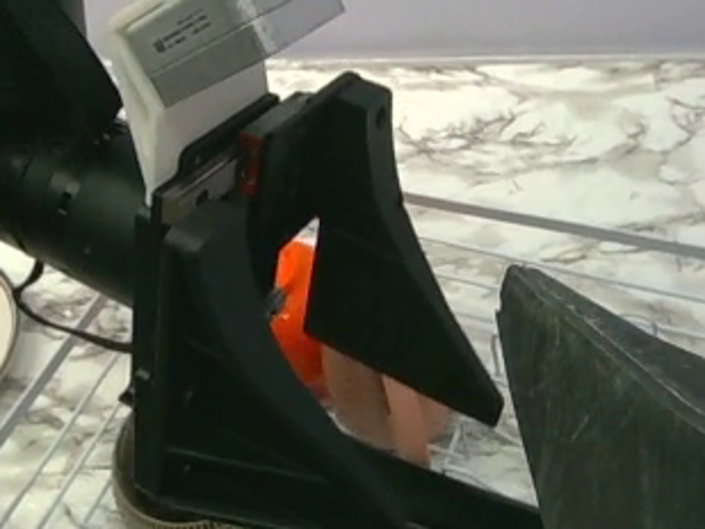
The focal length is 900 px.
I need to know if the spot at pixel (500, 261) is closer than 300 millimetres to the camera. No.
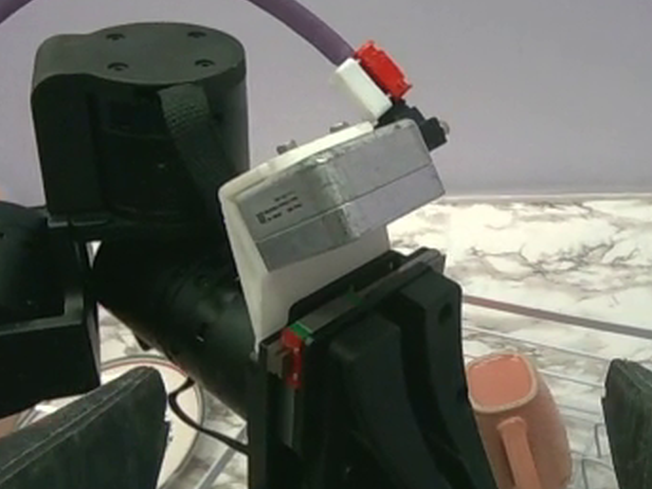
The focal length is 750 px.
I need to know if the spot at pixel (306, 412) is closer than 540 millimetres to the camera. Yes.
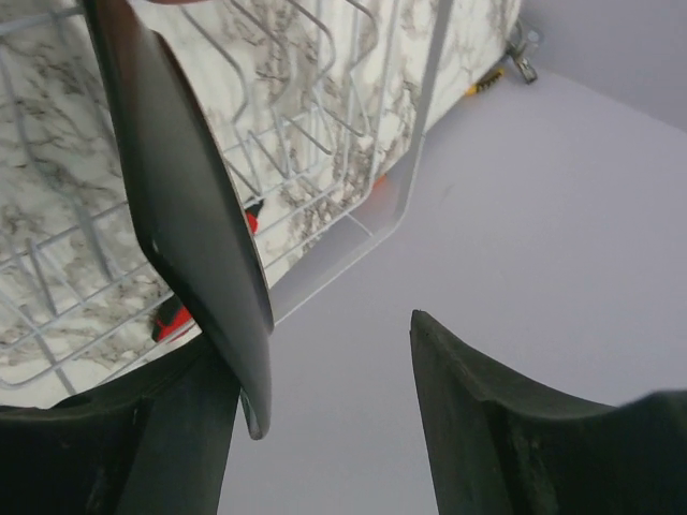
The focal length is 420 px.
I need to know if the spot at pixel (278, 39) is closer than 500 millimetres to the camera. Yes.
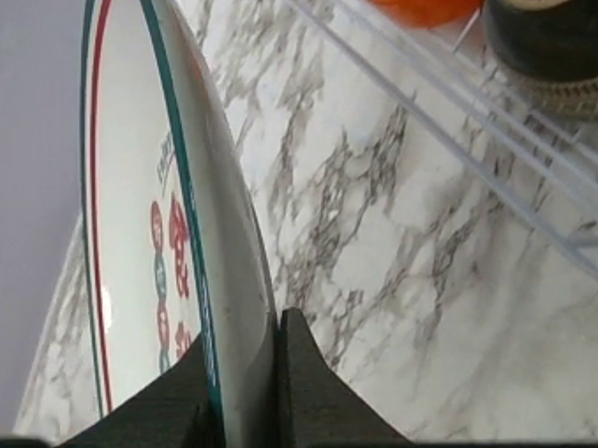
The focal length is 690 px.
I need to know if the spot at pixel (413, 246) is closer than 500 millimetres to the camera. Yes.
